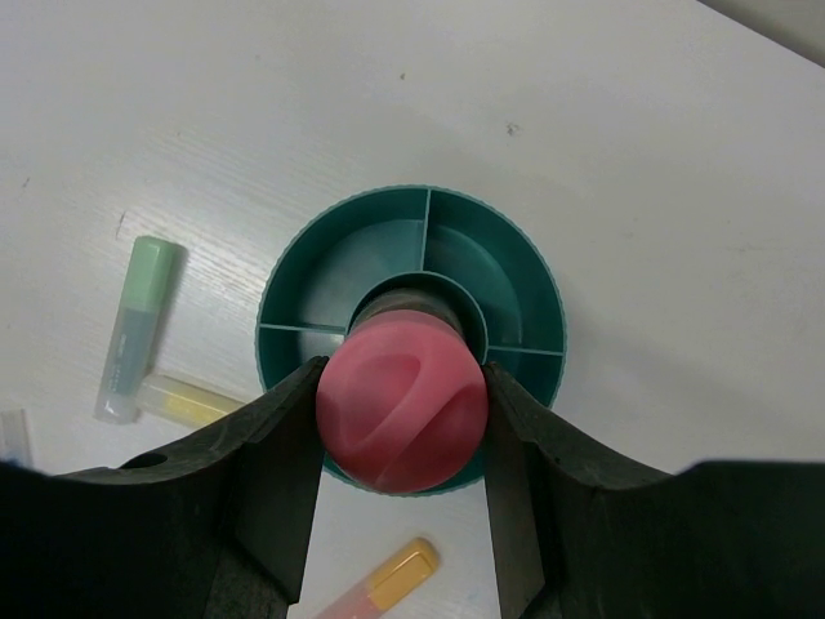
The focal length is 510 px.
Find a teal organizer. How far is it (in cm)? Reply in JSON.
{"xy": [505, 271], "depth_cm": 28.5}
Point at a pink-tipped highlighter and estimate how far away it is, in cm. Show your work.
Position in the image: (402, 390)
Endpoints: (347, 474), (459, 335)
Size in the image = sqrt((459 - 347)**2 + (474 - 335)**2) = 179 px
True size ~ 4.4 cm
Distance = focal length * true size / size in the image = 510 * 4.4 / 179 = 12.5 cm
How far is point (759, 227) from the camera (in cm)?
35.4
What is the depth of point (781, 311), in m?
0.354
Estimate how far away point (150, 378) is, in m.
0.317
